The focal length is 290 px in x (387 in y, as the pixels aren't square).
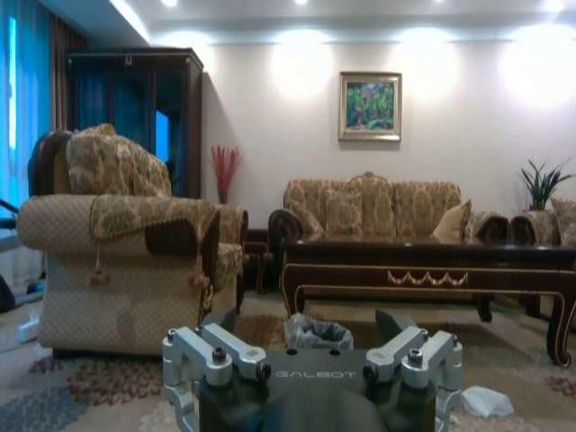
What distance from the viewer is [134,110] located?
3.48 m

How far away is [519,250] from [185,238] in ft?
5.78

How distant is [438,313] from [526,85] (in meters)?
2.73

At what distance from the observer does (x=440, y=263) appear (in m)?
1.65

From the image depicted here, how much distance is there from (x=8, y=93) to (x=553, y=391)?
478.9cm

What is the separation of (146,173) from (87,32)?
8.764ft

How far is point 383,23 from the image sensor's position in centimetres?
368.2

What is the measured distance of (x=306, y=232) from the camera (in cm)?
288.0

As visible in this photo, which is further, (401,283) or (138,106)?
(138,106)

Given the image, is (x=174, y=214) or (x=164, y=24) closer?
(x=174, y=214)

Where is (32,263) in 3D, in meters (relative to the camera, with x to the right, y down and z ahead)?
(-2.829, 0.385, 3.145)

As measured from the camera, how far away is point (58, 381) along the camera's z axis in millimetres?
1384

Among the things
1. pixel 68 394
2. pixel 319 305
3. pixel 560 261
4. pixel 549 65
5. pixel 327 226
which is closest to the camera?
pixel 68 394

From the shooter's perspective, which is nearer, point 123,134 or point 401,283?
point 401,283

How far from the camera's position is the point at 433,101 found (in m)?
3.68

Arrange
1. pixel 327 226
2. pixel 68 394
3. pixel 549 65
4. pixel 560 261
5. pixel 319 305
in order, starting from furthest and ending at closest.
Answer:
1. pixel 549 65
2. pixel 327 226
3. pixel 319 305
4. pixel 560 261
5. pixel 68 394

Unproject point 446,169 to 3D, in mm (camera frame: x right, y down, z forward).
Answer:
(1950, -444, 3654)

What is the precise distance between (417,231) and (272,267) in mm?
1682

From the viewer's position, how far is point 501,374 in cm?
151.8

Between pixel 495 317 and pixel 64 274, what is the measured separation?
3.09 metres

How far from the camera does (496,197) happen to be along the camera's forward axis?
361.5 cm

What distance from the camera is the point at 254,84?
3793 millimetres

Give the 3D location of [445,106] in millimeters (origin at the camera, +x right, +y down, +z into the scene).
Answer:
(1946, -1043, 3667)
